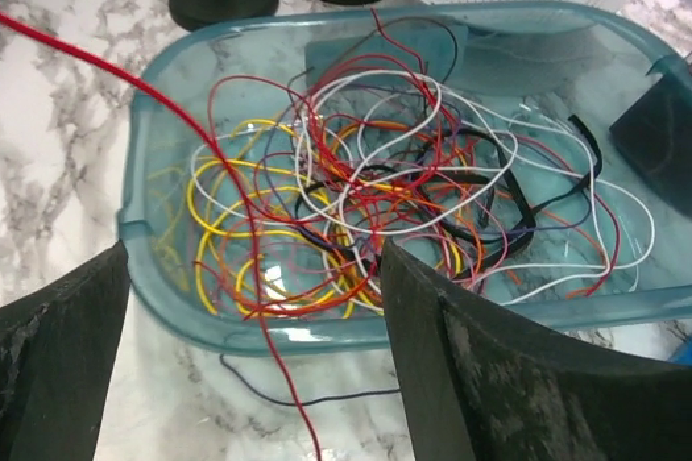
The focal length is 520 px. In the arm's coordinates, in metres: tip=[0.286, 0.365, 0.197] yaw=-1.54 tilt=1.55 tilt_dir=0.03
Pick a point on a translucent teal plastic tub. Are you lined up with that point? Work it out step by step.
Translucent teal plastic tub: pixel (550, 58)
Going straight down, the gripper lands at: (260, 431)
Offset right in the picture: about 0.234 m
Offset up in the picture: about 0.265 m
Picture right, in the arm's axes = (cos(yaw), sin(yaw)) = (cos(-1.54), sin(-1.54)) = (0.031, -1.000)
Picture up, in the arm's axes = (-sin(yaw), cos(yaw)) = (1.000, 0.031)
Move = offset right * picture right + offset up * picture up = 0.234 * (0.031, -1.000) + 0.265 * (1.000, 0.031) = (0.272, -0.226) m
Goal = tip + move = (0.286, 0.365) + (0.272, -0.226) = (0.558, 0.139) m
Length of the move = sqrt(0.272^2 + (-0.226)^2) = 0.354 m
Lined up (within 0.02 m)? 0.354 >= 0.02, so no
